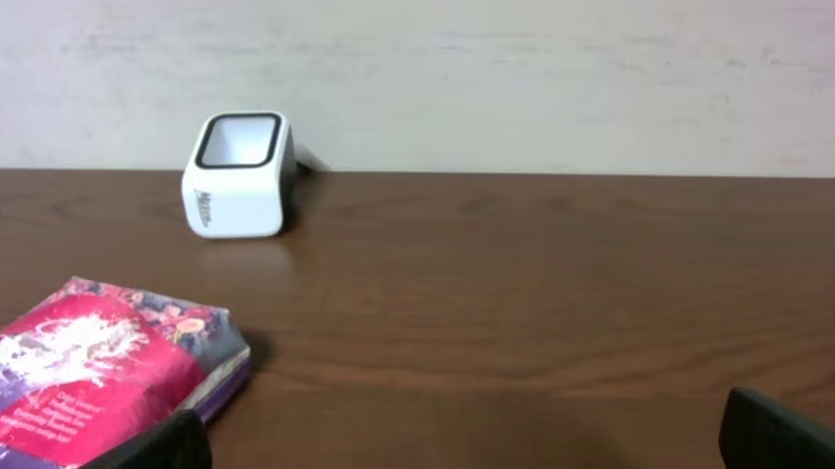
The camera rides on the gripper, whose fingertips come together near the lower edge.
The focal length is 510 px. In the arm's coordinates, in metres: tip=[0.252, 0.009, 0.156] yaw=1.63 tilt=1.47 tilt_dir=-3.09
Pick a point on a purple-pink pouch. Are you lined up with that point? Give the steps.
Purple-pink pouch: at (120, 354)
Spot straight below the gripper: below the image
Error right in the image ~ -0.171 m
Error up in the image ~ 0.136 m
Image right, in the arm's axes = (cos(yaw), sin(yaw)) = (cos(1.63), sin(1.63)) = (-0.059, 0.998)
Image up, in the arm's axes = (-sin(yaw), cos(yaw)) = (-0.998, -0.059)
Move = error right * image right + error up * image up = -0.171 * (-0.059, 0.998) + 0.136 * (-0.998, -0.059) = (-0.126, -0.179) m
Target = tip + move = (0.252, 0.009) + (-0.126, -0.179) = (0.126, -0.170) m
Length of the move = sqrt((-0.126)**2 + (-0.179)**2) = 0.219 m
Lined up (within 0.02 m)? 0.219 >= 0.02, so no
